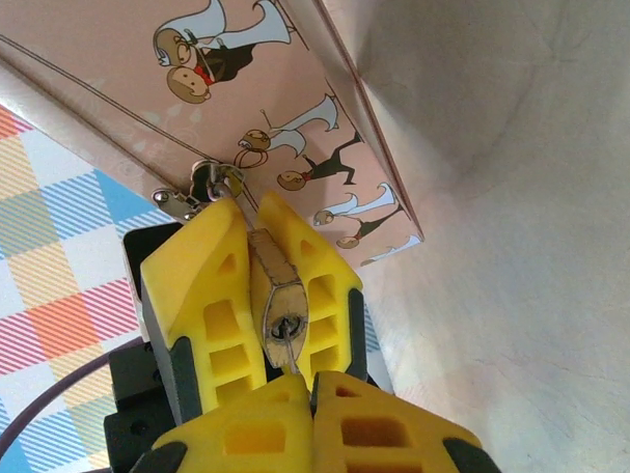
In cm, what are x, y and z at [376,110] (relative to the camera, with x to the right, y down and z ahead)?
(4.7, -9.7, 31.7)

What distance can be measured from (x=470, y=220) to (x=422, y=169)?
0.183 ft

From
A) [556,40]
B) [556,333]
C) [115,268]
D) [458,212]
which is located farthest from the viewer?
[115,268]

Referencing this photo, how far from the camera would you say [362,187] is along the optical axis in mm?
183

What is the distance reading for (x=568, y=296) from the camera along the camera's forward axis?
0.171 meters

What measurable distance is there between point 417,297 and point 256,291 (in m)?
0.286

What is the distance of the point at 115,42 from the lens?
0.115m

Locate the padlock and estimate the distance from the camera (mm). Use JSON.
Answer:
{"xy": [277, 294], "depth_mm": 103}

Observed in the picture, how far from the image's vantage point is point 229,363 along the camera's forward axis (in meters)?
0.114

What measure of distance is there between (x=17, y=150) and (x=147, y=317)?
65.9 cm

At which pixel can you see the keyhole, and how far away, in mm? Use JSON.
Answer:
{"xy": [286, 326], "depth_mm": 110}

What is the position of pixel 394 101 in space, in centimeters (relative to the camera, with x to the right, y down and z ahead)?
(5.4, -9.2, 27.8)

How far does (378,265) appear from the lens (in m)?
0.475

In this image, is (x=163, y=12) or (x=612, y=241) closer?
(x=163, y=12)

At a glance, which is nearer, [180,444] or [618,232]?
[180,444]

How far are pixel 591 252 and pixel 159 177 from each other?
16.3 centimetres

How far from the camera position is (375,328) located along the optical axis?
62.5 cm

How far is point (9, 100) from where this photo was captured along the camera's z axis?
0.390 feet

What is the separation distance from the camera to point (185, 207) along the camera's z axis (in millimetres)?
161

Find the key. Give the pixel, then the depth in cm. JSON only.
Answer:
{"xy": [288, 357], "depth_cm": 11.6}
